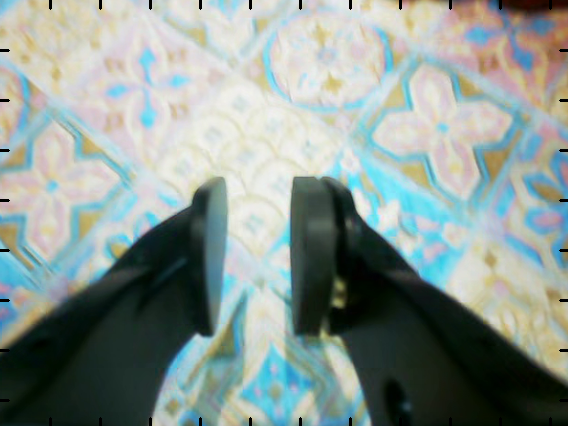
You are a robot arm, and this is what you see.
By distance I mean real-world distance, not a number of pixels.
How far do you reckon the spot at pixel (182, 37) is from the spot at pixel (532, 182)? 24 cm.
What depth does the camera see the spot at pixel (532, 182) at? 21 cm.
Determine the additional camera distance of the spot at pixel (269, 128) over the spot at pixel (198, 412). 5 cm.
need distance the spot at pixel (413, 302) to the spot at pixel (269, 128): 18 cm.
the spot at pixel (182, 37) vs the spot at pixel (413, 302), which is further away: The spot at pixel (182, 37).
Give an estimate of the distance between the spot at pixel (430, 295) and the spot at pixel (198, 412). 15 cm.
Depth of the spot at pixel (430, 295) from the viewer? 7 cm.
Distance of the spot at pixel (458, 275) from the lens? 19 cm.
